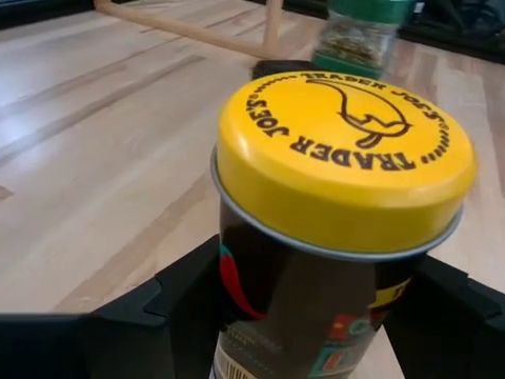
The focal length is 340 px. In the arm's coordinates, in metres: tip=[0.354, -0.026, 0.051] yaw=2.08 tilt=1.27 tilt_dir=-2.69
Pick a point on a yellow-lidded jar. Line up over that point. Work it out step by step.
Yellow-lidded jar: at (341, 158)
Going straight down, the gripper lands at: (290, 253)
Gap right in the picture ≈ -0.004 m
Gap up in the picture ≈ -0.028 m, ignoring height (the point only appears above the landing spot because of the viewpoint)
Picture right, in the arm's axes = (cos(yaw), sin(yaw)) = (cos(2.08), sin(2.08)) = (-0.487, 0.873)
Picture up, in the arm's axes = (-sin(yaw), cos(yaw)) = (-0.873, -0.487)
Move = gap right × picture right + gap up × picture up = -0.004 × (-0.487, 0.873) + (-0.028) × (-0.873, -0.487) = (0.026, 0.010) m
Target = tip + move = (0.354, -0.026) + (0.026, 0.010) = (0.380, -0.016) m
Length of the move = √(0.026² + 0.010²) = 0.028 m
Lined up before moving (within 0.02 m)? 0.028 ≥ 0.02, so no
